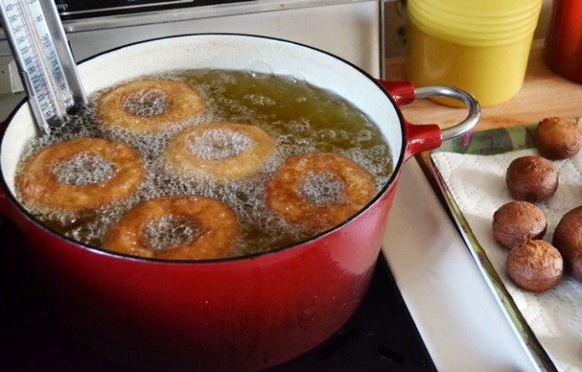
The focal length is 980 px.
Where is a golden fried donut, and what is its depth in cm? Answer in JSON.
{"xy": [171, 218], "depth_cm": 61.2}
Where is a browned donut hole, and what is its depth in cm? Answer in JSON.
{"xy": [535, 266], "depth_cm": 63.3}
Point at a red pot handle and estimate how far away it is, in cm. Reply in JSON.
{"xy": [432, 130], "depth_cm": 62.1}
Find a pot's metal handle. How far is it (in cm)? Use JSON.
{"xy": [457, 97], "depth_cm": 67.0}
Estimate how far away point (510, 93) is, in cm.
82.7
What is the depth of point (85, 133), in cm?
67.9
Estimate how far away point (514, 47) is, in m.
0.79
